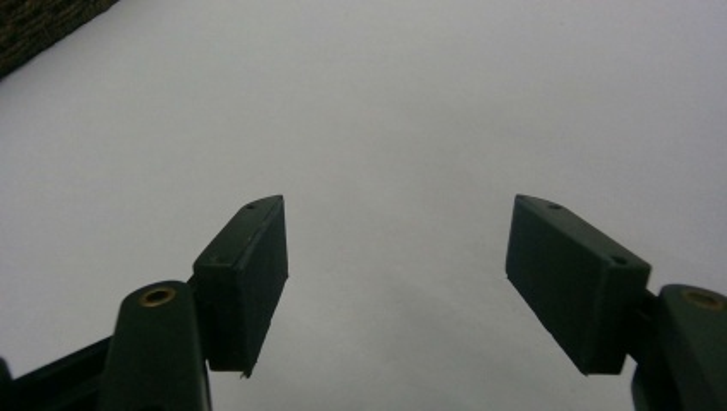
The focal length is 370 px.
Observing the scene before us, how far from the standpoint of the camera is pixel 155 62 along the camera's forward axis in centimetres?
27.1

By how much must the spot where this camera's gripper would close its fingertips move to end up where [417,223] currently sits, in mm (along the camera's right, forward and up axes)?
(17, 62, -2)

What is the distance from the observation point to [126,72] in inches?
10.65

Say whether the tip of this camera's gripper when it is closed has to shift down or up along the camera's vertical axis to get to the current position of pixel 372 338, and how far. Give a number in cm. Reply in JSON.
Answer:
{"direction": "down", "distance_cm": 4.8}

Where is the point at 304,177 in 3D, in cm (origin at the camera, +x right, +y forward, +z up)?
(-3.1, 19.8, 1.5)

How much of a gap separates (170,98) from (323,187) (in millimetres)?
137

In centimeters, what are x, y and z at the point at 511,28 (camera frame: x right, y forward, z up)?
(9.1, 22.5, 10.8)

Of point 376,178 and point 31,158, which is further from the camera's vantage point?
point 31,158

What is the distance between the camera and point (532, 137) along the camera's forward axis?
186 millimetres

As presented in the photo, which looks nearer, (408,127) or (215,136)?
(408,127)

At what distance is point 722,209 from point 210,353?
0.653ft

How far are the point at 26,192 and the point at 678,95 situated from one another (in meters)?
0.37

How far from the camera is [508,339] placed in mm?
145

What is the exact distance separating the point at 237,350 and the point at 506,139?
0.537 feet

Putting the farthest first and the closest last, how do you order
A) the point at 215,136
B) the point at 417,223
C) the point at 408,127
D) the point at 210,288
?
the point at 215,136 → the point at 408,127 → the point at 417,223 → the point at 210,288

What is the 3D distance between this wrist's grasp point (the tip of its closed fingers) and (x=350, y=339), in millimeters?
67

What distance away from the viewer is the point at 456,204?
17.6cm

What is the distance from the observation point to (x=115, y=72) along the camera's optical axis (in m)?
0.27

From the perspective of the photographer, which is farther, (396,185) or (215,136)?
(215,136)

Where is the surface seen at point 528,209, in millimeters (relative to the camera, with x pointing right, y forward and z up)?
(41, 91, -1)

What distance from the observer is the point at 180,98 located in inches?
9.71

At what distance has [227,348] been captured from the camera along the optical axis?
7.2 centimetres

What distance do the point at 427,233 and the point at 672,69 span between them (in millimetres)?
156

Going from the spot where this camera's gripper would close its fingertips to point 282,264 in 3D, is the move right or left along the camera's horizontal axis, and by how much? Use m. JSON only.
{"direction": "left", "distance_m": 0.030}

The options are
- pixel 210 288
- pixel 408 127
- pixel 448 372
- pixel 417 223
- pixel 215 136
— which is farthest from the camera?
pixel 215 136

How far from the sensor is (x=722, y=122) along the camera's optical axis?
17.3cm

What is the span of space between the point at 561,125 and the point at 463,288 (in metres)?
0.10
